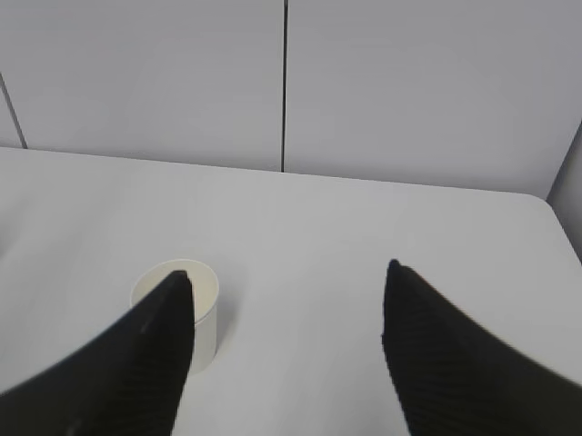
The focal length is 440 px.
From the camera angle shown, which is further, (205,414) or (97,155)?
(97,155)

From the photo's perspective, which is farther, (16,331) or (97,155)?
(97,155)

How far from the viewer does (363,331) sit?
44.8cm

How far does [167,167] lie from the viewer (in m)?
0.65

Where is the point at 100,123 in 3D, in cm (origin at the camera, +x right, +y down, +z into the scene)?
(-28.6, -11.5, 66.6)

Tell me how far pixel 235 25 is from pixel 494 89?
0.34 meters

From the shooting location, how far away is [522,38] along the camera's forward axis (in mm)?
532

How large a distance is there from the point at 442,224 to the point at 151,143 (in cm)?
43.6

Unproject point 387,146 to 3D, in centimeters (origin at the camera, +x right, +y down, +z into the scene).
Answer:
(13.5, -7.9, 63.8)

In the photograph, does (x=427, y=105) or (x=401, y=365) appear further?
(x=427, y=105)

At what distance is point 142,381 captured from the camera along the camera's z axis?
82mm

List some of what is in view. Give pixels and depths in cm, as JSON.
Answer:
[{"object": "cup", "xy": [205, 341], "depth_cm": 38.5}]

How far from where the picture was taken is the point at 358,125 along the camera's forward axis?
24.50 inches

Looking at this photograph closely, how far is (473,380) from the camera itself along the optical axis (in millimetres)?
76

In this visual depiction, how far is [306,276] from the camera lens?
50.1 centimetres

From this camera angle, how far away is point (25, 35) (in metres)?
0.59

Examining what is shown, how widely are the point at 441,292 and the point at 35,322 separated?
419 mm
